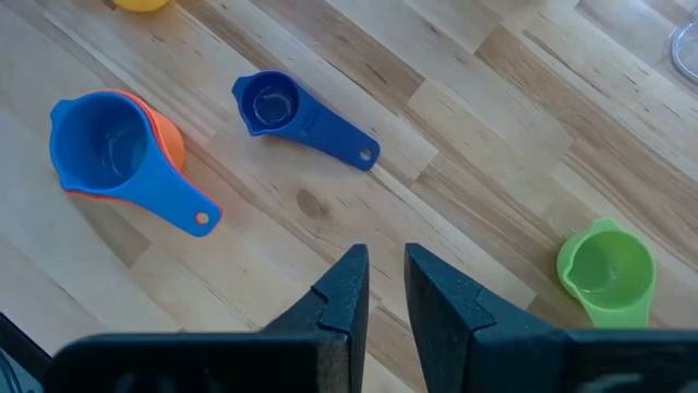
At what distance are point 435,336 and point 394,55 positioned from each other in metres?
0.291

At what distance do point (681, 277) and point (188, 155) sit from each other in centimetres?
44.6

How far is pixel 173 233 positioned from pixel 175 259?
0.077 ft

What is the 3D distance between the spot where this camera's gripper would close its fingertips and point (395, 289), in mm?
209

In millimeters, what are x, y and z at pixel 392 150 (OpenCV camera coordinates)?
(32, -42, 315)

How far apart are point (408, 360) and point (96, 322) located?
0.915 ft

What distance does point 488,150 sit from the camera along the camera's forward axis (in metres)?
0.313

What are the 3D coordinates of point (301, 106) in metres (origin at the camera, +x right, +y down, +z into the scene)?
(-0.046, -0.077, 0.298)

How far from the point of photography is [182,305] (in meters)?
0.312

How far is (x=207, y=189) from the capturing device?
0.318 meters

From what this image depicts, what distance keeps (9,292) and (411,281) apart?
40.2cm

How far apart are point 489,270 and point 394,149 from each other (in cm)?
13.4

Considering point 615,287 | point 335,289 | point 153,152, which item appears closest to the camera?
point 335,289

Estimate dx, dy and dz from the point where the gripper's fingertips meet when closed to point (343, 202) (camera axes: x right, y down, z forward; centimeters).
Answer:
(-2.2, -1.4, 20.4)

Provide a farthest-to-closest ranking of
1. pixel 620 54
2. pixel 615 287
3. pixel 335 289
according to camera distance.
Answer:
1. pixel 620 54
2. pixel 615 287
3. pixel 335 289

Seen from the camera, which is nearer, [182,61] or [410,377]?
[410,377]

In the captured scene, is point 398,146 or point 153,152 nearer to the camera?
point 153,152

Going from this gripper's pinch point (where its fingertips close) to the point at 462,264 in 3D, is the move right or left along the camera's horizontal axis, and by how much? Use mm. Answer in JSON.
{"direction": "right", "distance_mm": 83}

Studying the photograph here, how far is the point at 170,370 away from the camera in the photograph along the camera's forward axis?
3.5cm

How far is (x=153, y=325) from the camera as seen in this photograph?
31.1 centimetres

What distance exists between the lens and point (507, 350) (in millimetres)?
49

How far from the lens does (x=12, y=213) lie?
321mm

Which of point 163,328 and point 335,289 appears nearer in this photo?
point 335,289

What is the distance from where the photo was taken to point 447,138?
0.315 meters

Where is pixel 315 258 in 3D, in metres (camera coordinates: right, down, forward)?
(-0.035, 0.053, 0.311)

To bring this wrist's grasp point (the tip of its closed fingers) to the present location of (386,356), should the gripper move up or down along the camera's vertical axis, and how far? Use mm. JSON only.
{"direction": "down", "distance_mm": 119}

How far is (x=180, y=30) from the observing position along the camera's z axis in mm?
328
